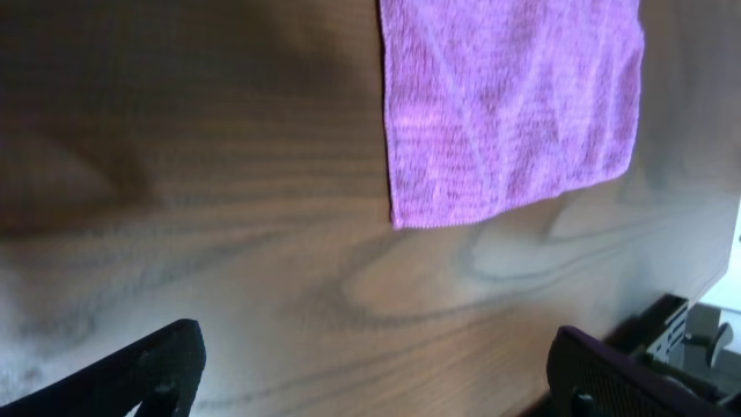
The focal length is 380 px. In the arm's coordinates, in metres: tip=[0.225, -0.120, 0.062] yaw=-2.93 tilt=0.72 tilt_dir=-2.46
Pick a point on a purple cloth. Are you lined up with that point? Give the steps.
Purple cloth: pixel (513, 71)
Spot straight below the gripper: (257, 268)
Offset right in the image: about 0.156 m
Offset up in the image: about 0.096 m
Image right, in the arm's axes = (cos(yaw), sin(yaw)) = (cos(-2.93), sin(-2.93)) = (-0.978, -0.210)
Image up, in the arm's axes = (-sin(yaw), cos(yaw)) = (0.210, -0.978)
Move = offset right * image right + offset up * image up = 0.156 * (-0.978, -0.210) + 0.096 * (0.210, -0.978) = (-0.132, -0.127) m
New position = tip + move = (0.225, -0.120) + (-0.132, -0.127) = (0.093, -0.247) m
Length of the move = sqrt((-0.132)^2 + (-0.127)^2) = 0.183 m
Lined up (within 0.02 m)? 0.183 >= 0.02, so no
